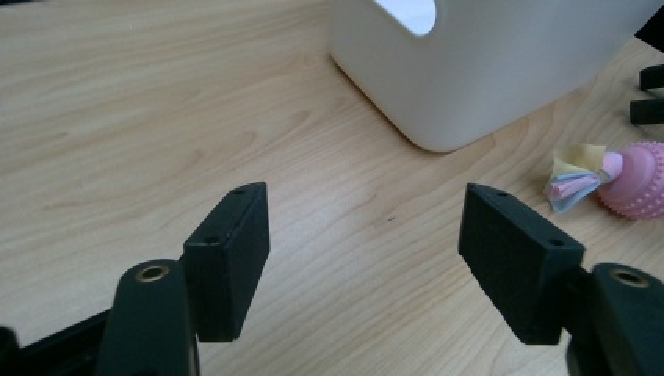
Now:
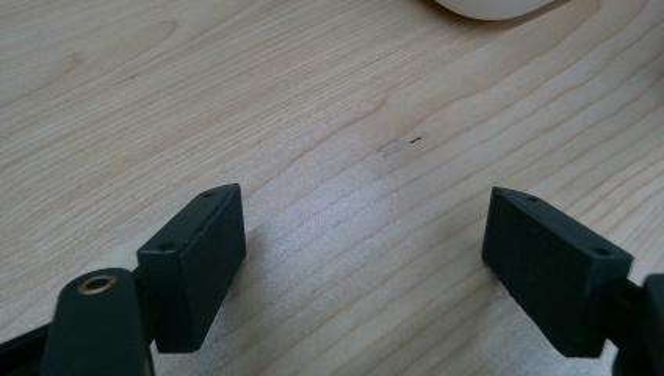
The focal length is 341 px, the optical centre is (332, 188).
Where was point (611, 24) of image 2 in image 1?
[499, 157]
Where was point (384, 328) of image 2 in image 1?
[373, 313]
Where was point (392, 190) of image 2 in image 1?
[378, 246]
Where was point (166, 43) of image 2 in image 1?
[251, 147]
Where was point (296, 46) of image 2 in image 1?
[327, 156]
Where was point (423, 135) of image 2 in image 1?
[395, 216]
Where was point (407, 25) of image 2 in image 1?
[389, 148]
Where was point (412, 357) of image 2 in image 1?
[385, 327]
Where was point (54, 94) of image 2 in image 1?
[190, 176]
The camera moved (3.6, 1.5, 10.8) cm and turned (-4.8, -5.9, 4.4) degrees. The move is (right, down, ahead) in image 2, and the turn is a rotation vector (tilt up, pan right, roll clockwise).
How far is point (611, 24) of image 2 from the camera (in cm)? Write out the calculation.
Match in image 1: (499, 157)
Lens distortion: small
Without the rotation = (499, 157) rotated by (4.8, 5.9, -4.4) degrees = (543, 110)
Disparity in y = 110 - 24 = 86 px
Pixels from centre = 110 - 188 = -78 px
Depth = (focal length × move down - pixels from centre × move ahead) / disparity = (341 × 1.5 - (-78) × 10.8) / 86 = (511.5 - (-842.4)) / 86 = 1353.9 / 86 = 15.7 cm
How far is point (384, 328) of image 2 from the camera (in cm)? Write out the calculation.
Match in image 1: (373, 313)
Lens distortion: small
Without the rotation = (373, 313) rotated by (4.8, 5.9, -4.4) degrees = (416, 279)
Disparity in y = 279 - 328 = -49 px
Pixels from centre = 279 - 188 = 91 px
Depth = (focal length × move down - pixels from centre × move ahead) / disparity = (341 × 1.5 - 91 × 10.8) / (-49) = (511.5 - 982.8) / (-49) = -471.3 / (-49) = 9.6 cm
